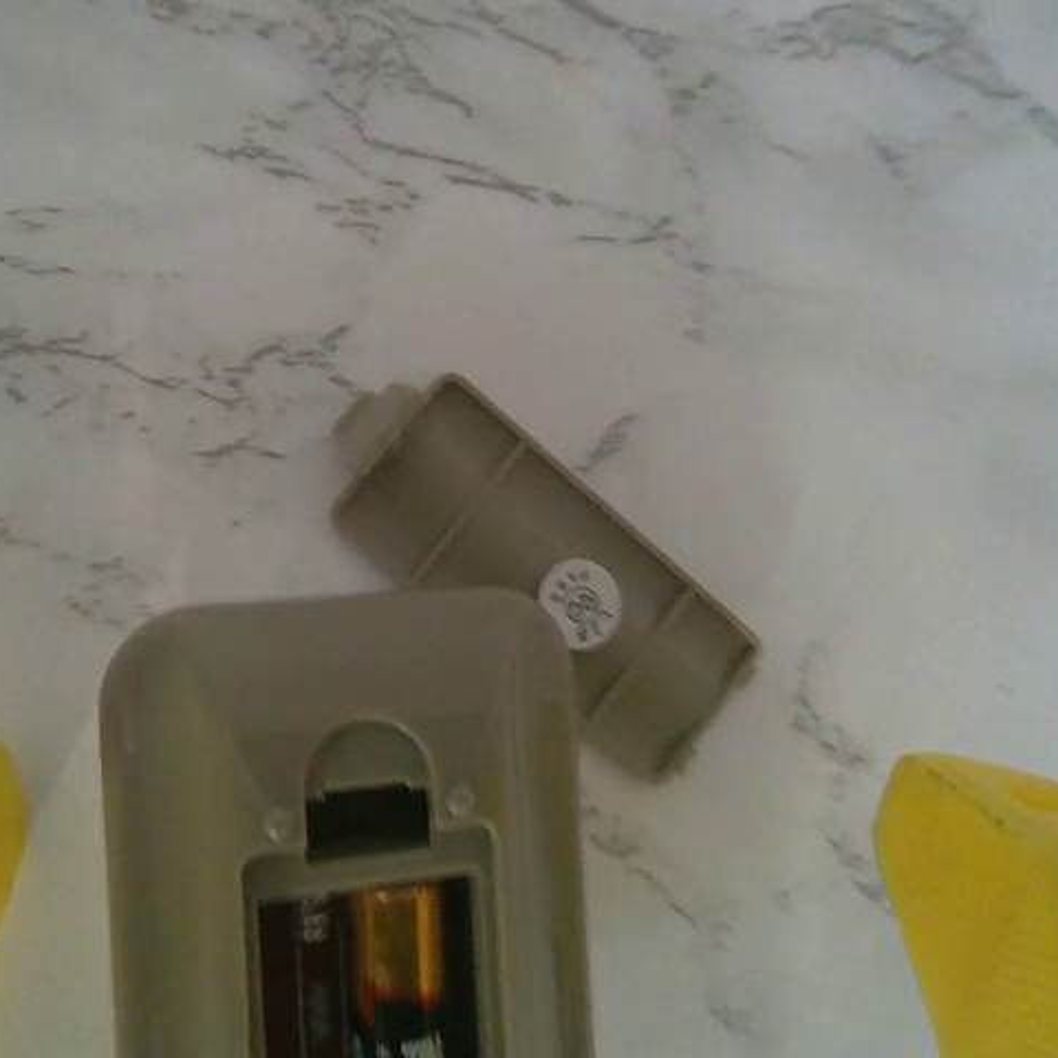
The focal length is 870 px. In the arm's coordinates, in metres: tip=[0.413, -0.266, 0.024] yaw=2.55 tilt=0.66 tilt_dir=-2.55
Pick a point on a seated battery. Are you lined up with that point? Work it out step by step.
Seated battery: at (395, 953)
Going straight down, the gripper lands at: (451, 794)
Error right in the picture ≈ -0.008 m
Error up in the picture ≈ -0.013 m
Picture right, in the arm's axes = (cos(yaw), sin(yaw)) = (cos(2.55), sin(2.55)) = (-0.830, 0.558)
Picture up, in the arm's axes = (-sin(yaw), cos(yaw)) = (-0.558, -0.830)
Move = error right * picture right + error up * picture up = -0.008 * (-0.830, 0.558) + (-0.013) * (-0.558, -0.830) = (0.014, 0.006) m
New position = tip + move = (0.413, -0.266) + (0.014, 0.006) = (0.427, -0.260) m
Distance to move = sqrt(0.014^2 + 0.006^2) = 0.015 m
Lined up (within 0.02 m)? 0.015 < 0.02, so yes
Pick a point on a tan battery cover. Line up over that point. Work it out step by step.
Tan battery cover: at (490, 530)
Going straight down, the gripper lands at: (451, 794)
Error right in the picture ≈ 0.007 m
Error up in the picture ≈ 0.030 m
Picture right, in the arm's axes = (cos(yaw), sin(yaw)) = (cos(2.55), sin(2.55)) = (-0.830, 0.558)
Picture up, in the arm's axes = (-sin(yaw), cos(yaw)) = (-0.558, -0.830)
Move = error right * picture right + error up * picture up = 0.007 * (-0.830, 0.558) + 0.030 * (-0.558, -0.830) = (-0.023, -0.021) m
New position = tip + move = (0.413, -0.266) + (-0.023, -0.021) = (0.390, -0.287) m
Distance to move = sqrt((-0.023)^2 + (-0.021)^2) = 0.031 m
Lined up before moving (within 0.02 m)? 0.031 >= 0.02, so no
